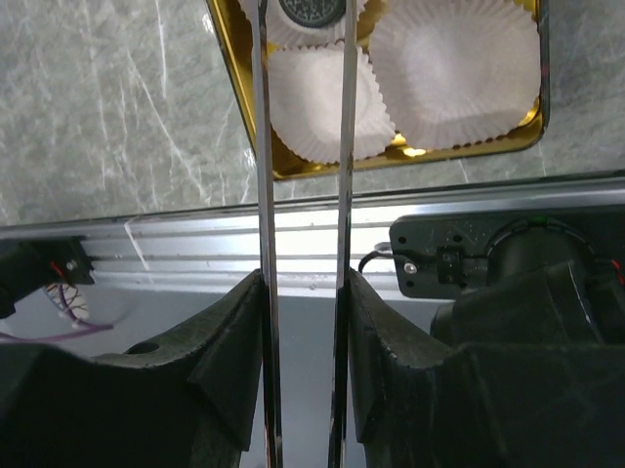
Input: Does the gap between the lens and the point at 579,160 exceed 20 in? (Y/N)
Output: N.
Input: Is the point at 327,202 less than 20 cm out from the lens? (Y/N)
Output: N.
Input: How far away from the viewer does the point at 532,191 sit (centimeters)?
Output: 24.9 cm.
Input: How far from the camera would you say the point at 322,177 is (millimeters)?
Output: It's about 306 mm away.
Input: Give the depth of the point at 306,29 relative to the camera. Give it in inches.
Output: Approximately 9.6 in.
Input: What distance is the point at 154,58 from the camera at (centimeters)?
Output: I'd say 31.5 cm.
